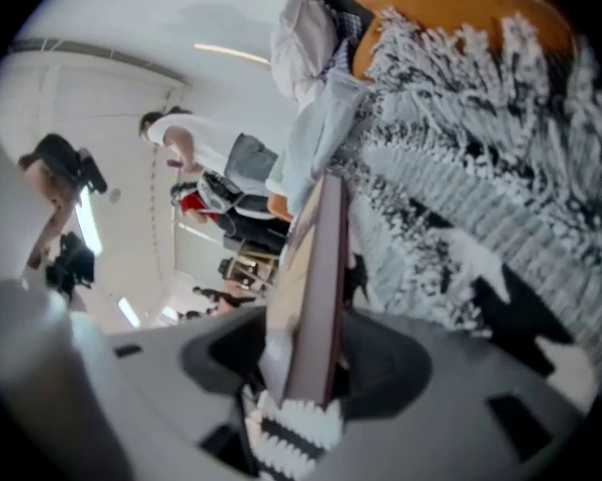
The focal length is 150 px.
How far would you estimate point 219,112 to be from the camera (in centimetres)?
155.9

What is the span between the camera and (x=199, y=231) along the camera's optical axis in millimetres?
2731

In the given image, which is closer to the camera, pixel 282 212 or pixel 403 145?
pixel 403 145

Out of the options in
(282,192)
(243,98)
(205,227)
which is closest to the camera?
(282,192)

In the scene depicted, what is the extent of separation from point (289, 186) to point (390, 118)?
0.20 m

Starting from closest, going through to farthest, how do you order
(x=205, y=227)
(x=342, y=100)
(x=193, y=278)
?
(x=342, y=100) → (x=205, y=227) → (x=193, y=278)

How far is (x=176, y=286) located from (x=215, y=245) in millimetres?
2222

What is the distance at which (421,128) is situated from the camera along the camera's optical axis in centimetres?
6.2

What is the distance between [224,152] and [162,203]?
283.8 centimetres

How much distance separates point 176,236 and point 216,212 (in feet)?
8.51

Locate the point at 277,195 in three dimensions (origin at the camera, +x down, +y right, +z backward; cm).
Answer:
(-17.9, -9.3, -58.0)

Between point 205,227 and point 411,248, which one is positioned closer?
point 411,248

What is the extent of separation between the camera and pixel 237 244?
1952mm

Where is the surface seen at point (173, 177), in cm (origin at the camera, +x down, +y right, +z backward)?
(-110.5, -227.4, -208.0)

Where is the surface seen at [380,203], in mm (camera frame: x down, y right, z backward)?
(-25, 55, -96)

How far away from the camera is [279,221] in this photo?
1.45m

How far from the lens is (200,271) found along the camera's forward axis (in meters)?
3.36

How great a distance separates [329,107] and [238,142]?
25.86 inches

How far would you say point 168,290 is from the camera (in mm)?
3610

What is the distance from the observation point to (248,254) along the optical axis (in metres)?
1.75

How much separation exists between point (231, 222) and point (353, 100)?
1.32 meters

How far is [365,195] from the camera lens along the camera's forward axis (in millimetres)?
118

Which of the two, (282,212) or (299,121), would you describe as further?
(282,212)
